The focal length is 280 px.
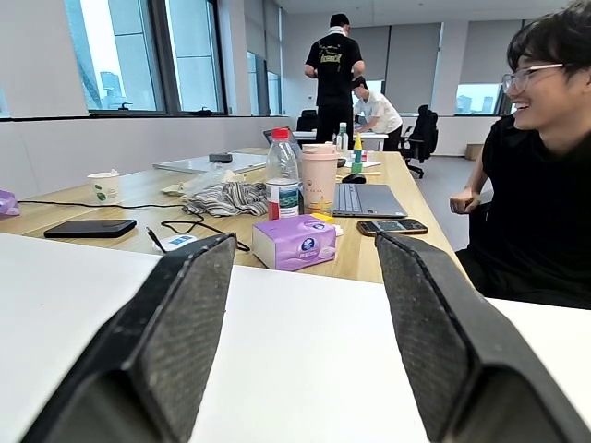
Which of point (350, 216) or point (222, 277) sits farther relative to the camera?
point (350, 216)

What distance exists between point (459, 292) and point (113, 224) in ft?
2.533

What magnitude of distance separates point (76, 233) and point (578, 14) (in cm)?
117.2

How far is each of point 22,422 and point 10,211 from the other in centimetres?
77.3

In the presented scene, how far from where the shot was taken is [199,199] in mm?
780

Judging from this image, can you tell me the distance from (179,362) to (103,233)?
27.57 inches

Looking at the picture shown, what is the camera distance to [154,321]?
57 mm

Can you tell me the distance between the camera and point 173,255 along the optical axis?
7.2 centimetres

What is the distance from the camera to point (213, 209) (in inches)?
29.90

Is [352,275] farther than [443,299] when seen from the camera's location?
Yes

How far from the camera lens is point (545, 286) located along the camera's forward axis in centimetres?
80.8

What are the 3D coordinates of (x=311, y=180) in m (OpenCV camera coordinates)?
(0.023, -0.112, 0.626)

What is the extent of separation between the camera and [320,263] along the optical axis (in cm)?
51.4

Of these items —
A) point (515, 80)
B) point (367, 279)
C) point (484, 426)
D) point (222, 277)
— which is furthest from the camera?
point (515, 80)

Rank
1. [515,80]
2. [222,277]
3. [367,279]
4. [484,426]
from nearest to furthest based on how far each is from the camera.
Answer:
[484,426]
[222,277]
[367,279]
[515,80]

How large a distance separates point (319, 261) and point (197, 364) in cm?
43.7

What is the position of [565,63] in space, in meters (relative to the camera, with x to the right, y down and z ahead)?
(0.567, -0.359, 0.584)

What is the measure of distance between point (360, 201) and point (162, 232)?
1.871 ft

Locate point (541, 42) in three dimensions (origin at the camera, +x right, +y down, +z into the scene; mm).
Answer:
(528, -413, 602)

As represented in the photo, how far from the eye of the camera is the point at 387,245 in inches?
3.57

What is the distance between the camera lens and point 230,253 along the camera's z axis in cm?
9.8

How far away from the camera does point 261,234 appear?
499mm

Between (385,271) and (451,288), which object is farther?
(385,271)
